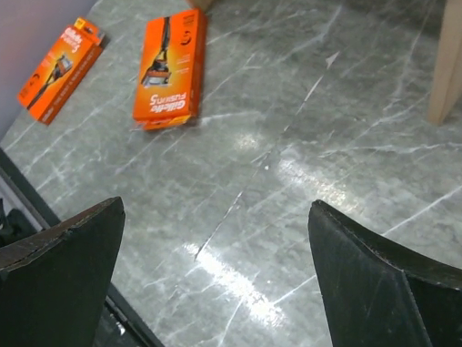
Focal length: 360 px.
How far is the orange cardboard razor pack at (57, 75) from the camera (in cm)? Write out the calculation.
Physical size ≈ 20.0 cm
Opposite edges: (30, 113), (93, 26)
Apparent size = √((93 − 30)² + (113 − 26)²) = 107 px
Distance from the camera = focal length × physical size / apparent size = 360 × 20.0 / 107 = 67.3 cm
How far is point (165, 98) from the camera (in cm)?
52.9
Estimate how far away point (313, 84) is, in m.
0.460
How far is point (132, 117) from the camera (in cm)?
57.7
